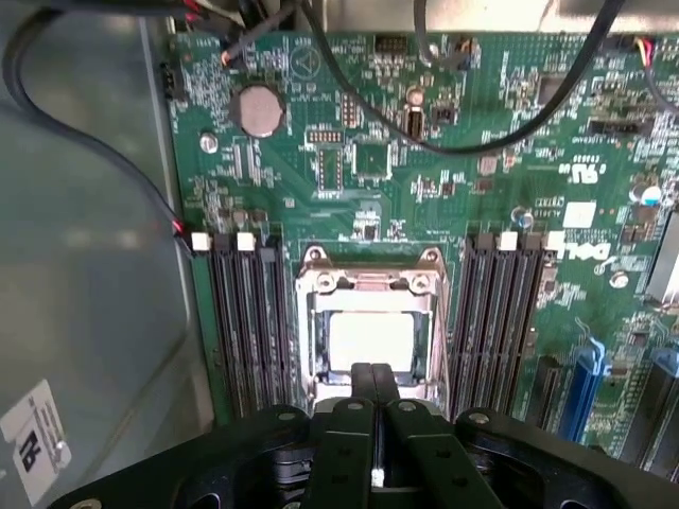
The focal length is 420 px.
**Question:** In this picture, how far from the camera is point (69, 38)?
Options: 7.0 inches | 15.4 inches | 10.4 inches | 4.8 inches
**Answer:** 4.8 inches

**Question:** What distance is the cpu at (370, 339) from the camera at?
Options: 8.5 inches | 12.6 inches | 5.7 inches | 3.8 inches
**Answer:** 8.5 inches

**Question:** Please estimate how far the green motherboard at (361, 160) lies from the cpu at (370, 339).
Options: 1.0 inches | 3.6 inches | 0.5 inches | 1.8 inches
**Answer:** 3.6 inches

